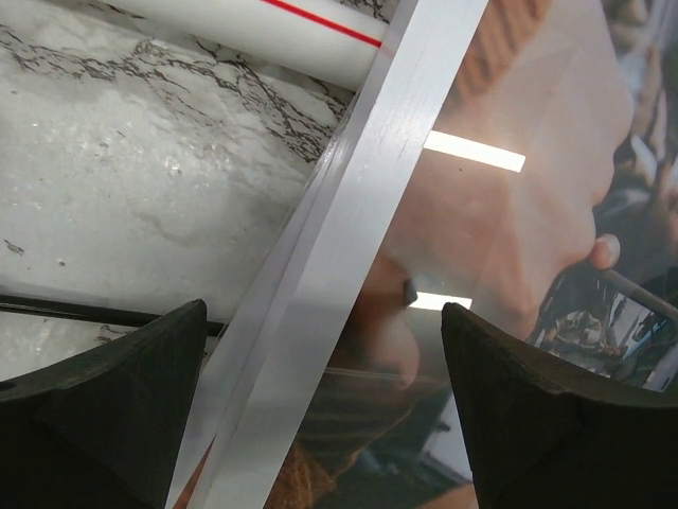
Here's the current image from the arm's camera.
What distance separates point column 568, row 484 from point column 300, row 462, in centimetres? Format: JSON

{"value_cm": 11.8}

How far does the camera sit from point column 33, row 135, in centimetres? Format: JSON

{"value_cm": 13.4}

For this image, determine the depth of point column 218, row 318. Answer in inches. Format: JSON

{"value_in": 6.3}

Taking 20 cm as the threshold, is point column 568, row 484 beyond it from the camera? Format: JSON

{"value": false}

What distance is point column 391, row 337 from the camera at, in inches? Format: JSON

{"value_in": 6.4}

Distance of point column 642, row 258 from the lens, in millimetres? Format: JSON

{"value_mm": 194}

